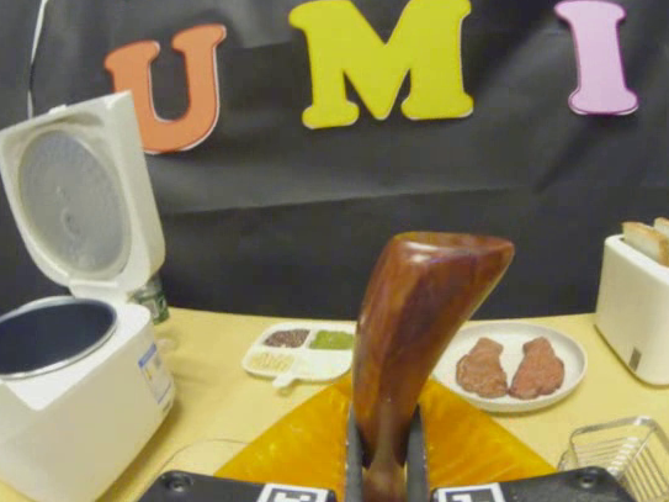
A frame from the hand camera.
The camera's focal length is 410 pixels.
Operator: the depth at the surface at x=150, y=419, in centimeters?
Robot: 35.9 centimetres
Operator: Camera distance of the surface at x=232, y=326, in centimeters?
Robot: 70.3 centimetres
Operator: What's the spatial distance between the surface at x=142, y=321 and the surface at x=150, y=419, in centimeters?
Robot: 12.4 centimetres
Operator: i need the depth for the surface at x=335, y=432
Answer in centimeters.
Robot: 10.5 centimetres
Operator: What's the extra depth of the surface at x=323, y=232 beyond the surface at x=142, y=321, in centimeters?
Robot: 46.2 centimetres
